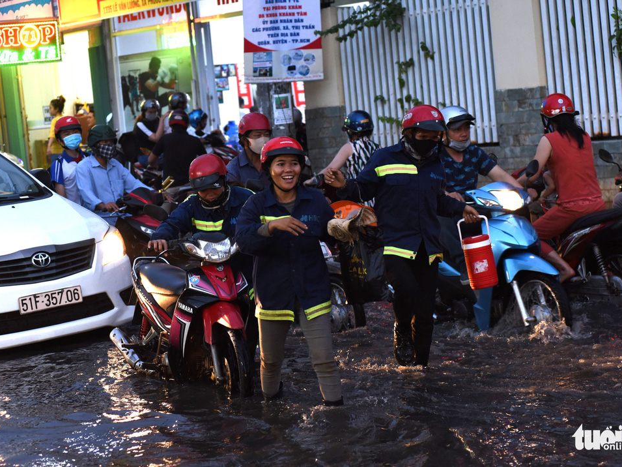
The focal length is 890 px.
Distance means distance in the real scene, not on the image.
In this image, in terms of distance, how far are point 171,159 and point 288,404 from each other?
6.29 meters

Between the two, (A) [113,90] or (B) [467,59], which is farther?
(A) [113,90]

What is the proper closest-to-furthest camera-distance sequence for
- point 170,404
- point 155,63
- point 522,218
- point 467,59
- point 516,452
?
point 516,452
point 170,404
point 522,218
point 467,59
point 155,63

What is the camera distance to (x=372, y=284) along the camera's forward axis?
5.87 m

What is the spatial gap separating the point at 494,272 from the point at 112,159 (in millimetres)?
4899

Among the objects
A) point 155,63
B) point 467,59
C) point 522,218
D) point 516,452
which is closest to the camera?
point 516,452

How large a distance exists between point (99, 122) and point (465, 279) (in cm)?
1428

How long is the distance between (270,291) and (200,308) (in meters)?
0.68

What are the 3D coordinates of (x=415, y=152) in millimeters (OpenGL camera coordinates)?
(699, 540, -5939)

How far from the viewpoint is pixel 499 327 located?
710 centimetres

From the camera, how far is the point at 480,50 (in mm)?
12313

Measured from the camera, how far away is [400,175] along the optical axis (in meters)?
5.89

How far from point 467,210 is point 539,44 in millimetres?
6424

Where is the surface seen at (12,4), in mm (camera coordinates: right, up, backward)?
(-6335, 4838, -18845)

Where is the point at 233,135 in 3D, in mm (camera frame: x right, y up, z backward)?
(-1497, 1894, -17141)

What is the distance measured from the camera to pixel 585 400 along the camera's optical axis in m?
5.16

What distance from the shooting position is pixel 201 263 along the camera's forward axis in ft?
19.4

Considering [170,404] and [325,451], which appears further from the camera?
[170,404]

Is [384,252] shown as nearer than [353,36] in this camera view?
Yes

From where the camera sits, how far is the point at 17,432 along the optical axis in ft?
17.8

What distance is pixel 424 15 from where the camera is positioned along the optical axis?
12.8 metres

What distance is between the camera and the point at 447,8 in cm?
1258

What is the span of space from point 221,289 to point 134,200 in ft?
11.1
